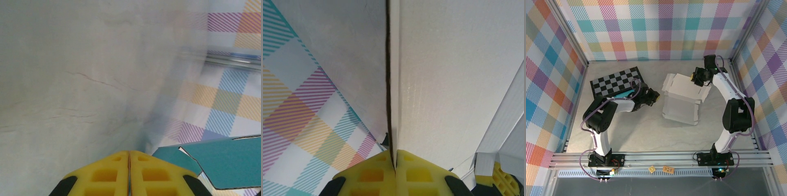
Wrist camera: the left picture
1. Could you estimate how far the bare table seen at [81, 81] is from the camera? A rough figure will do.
It's about 12 centimetres away.
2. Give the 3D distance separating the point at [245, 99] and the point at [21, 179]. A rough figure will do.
The distance is about 73 centimetres.
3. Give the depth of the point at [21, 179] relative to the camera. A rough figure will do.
The depth is 10 centimetres.
